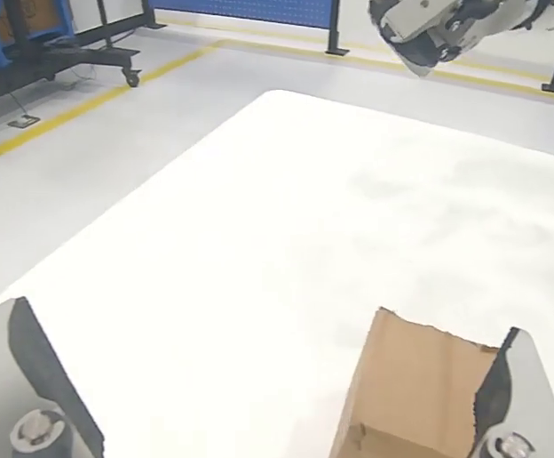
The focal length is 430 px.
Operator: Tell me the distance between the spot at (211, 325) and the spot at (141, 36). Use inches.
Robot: 143.7 inches
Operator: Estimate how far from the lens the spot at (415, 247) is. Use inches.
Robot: 16.7 inches
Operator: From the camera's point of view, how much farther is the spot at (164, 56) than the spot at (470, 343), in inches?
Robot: 110.8 inches
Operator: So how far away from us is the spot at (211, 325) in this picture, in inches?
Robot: 12.9 inches
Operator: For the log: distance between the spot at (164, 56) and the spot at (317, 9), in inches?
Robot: 42.1 inches
